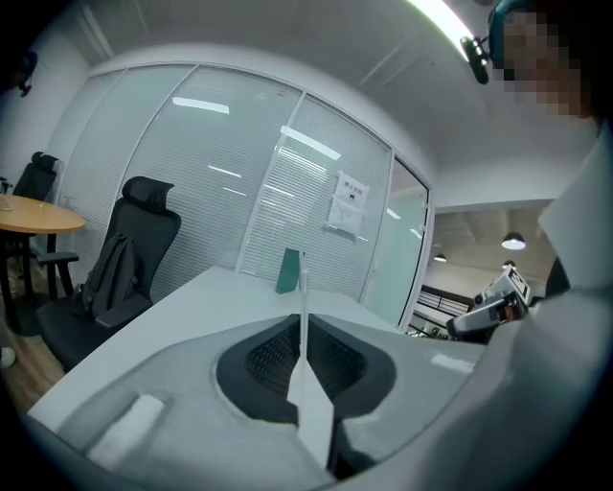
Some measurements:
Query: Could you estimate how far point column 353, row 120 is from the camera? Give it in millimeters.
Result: 1162 mm
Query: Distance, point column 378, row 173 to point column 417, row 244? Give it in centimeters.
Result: 108 cm
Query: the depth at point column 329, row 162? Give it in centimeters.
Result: 111 cm
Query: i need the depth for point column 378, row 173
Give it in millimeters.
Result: 1288 mm
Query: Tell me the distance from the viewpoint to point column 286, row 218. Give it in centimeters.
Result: 102 cm
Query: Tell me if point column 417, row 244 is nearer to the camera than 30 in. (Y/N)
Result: N
